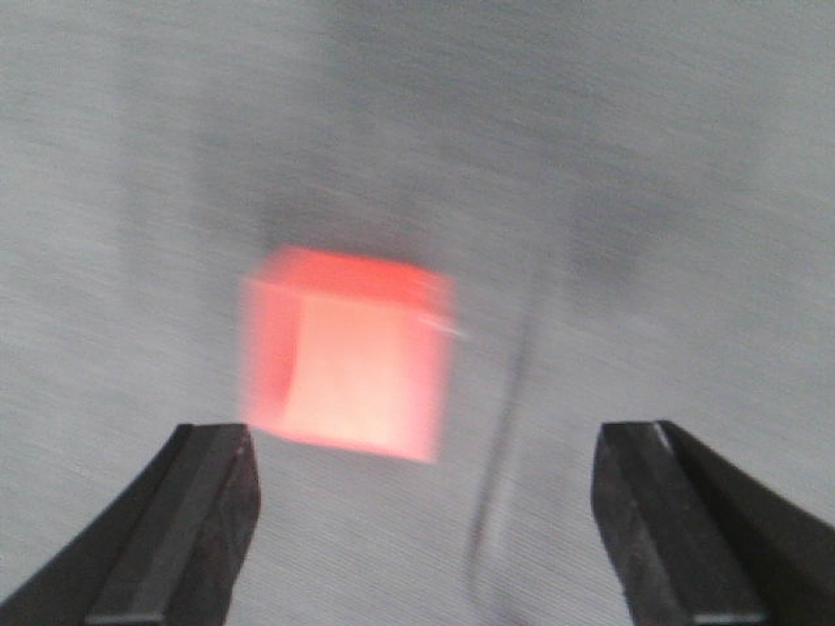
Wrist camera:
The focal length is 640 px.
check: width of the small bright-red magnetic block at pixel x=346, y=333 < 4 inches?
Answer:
Yes.
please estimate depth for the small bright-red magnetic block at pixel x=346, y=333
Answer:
5.8 inches.
